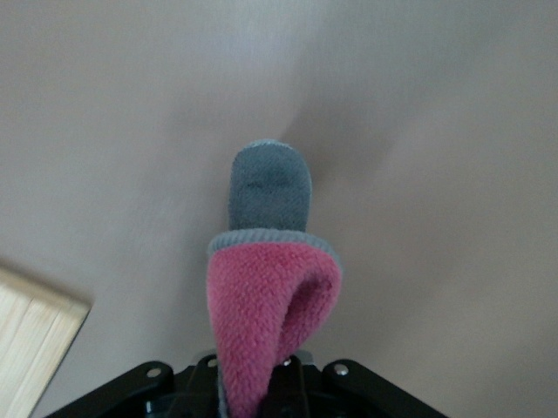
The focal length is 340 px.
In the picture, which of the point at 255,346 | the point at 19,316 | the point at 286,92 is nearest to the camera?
the point at 255,346

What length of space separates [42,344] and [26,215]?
0.122 metres

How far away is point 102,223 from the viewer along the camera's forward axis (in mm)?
270

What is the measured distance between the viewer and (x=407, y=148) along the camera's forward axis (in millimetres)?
250

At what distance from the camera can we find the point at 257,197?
0.512 ft

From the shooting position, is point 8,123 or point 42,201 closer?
point 8,123

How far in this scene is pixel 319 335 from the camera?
0.320 meters

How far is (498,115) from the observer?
0.242 m

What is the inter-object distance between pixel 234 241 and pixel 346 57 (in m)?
0.165

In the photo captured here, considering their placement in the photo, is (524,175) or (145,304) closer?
(524,175)

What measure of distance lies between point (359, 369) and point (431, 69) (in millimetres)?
205

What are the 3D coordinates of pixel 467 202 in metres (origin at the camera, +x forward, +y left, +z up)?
(0.269, -0.150, 0.006)

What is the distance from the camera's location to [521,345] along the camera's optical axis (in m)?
0.331

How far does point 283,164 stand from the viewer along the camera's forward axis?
161mm

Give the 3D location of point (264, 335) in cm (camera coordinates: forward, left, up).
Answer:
(10.4, 0.5, -3.9)

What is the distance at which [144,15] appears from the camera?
0.697ft

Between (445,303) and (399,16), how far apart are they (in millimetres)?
243
